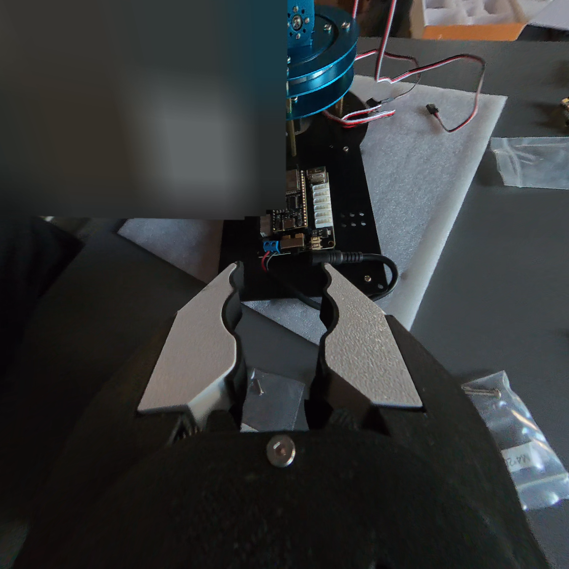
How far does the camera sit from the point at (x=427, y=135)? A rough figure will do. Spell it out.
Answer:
twenty-four centimetres
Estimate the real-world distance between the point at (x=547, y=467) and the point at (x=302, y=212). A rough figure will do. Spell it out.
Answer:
twenty centimetres
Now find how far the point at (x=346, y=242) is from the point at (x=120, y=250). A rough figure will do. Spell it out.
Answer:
twenty-two centimetres
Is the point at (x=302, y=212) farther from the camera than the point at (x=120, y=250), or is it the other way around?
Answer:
the point at (x=120, y=250)
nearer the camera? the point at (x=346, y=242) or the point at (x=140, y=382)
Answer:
the point at (x=140, y=382)
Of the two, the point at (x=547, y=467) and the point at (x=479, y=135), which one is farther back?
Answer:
the point at (x=479, y=135)
